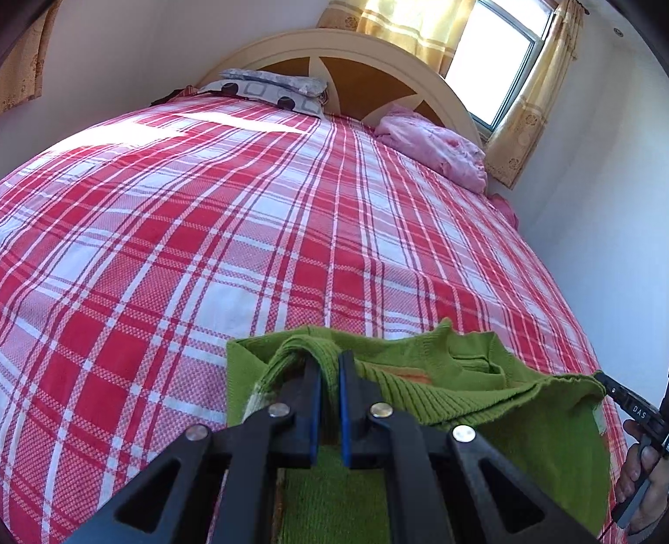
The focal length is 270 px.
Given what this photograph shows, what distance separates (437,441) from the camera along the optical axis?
0.063 metres

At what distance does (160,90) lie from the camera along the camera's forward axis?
3.615 feet

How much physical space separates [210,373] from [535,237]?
7.303 ft

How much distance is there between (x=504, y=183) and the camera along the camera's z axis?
138.0 cm

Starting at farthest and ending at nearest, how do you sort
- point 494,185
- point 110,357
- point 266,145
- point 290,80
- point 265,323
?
point 494,185 > point 290,80 > point 266,145 > point 265,323 > point 110,357

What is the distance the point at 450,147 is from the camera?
1.055 metres

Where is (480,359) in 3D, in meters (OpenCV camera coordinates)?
(0.149, 0.086, 0.230)

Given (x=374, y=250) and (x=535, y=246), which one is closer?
(x=374, y=250)

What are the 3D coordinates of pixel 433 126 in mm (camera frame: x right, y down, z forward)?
(496, -735, 1128)

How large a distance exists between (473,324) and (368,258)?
15.3 cm

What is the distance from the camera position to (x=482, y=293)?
35.8 cm

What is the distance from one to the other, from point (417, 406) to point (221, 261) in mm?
189

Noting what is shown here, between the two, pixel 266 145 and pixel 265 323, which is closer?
pixel 265 323

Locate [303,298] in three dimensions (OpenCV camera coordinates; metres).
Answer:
(-0.026, 0.022, 0.225)

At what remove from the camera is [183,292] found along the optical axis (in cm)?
18.1

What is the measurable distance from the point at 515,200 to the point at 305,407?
81.39 inches

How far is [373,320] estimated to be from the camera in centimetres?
23.9

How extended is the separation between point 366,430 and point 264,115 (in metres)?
0.946

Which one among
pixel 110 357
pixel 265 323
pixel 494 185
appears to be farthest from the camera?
pixel 494 185

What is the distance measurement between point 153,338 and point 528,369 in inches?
14.79

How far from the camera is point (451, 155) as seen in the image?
3.394 ft

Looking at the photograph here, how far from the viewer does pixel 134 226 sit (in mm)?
209

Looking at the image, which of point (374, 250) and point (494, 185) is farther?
point (494, 185)
